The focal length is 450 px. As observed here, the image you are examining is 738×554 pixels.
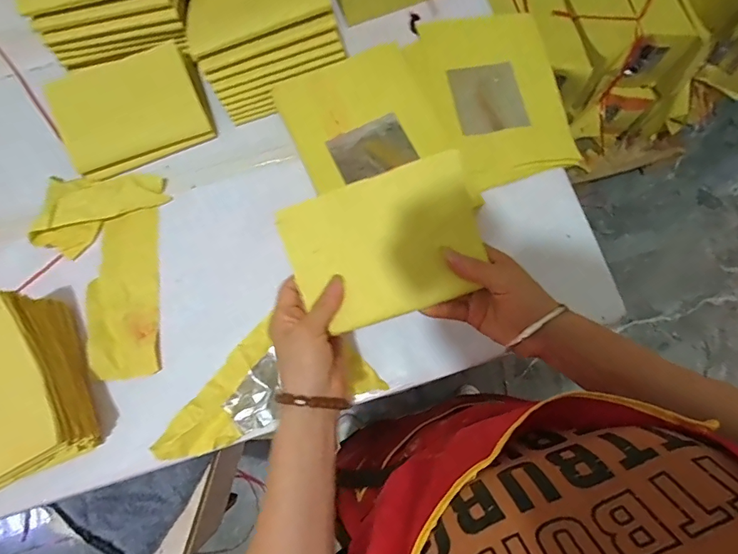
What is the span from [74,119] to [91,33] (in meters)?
0.103

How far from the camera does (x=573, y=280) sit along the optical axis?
51.8cm

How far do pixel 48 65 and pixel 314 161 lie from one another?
446 mm

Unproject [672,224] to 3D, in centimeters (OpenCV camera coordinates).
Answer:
(102.8, -17.9, 146.9)

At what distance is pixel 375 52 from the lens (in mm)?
525

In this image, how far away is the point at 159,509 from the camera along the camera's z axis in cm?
63.9

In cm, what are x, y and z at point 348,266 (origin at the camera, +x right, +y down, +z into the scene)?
(-1.6, -0.9, 37.8)

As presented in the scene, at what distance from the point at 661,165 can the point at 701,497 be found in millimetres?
1645

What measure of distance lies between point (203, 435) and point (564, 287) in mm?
438

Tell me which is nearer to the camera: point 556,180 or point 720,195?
point 556,180

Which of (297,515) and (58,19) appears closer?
(297,515)

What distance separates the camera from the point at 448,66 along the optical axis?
59.4 centimetres

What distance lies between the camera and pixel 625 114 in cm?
115.3

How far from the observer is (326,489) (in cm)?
33.2

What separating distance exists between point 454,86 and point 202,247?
0.375 meters

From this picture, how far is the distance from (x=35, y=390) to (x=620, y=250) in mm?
1609

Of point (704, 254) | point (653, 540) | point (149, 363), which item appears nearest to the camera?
point (653, 540)

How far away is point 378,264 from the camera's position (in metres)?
0.374

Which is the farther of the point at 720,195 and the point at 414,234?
the point at 720,195

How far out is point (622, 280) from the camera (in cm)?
153.1

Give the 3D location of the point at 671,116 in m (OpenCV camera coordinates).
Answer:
(0.854, -0.452, 1.223)

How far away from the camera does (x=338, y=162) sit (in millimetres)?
517

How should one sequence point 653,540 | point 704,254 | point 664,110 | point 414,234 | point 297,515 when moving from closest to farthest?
point 653,540
point 297,515
point 414,234
point 664,110
point 704,254
